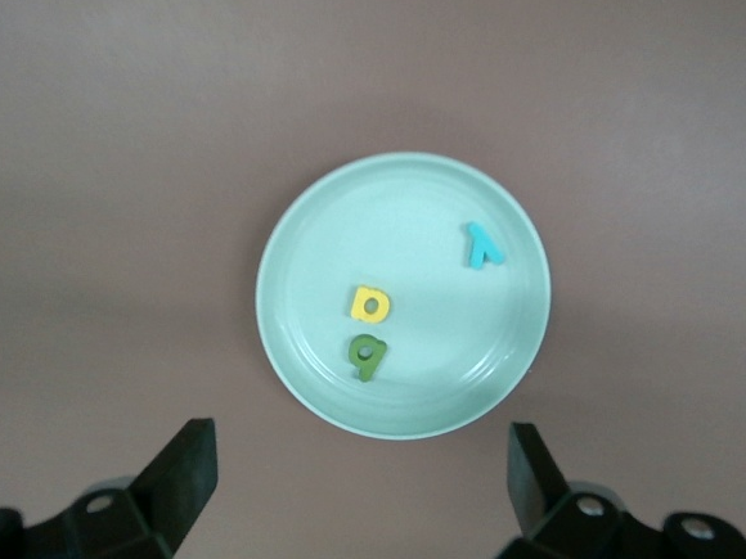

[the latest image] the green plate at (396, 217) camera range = 13.6 inches
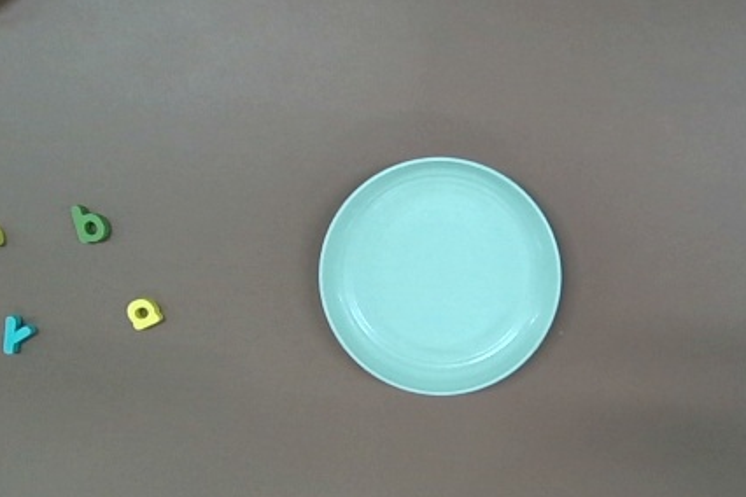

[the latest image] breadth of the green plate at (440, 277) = 7.9 inches
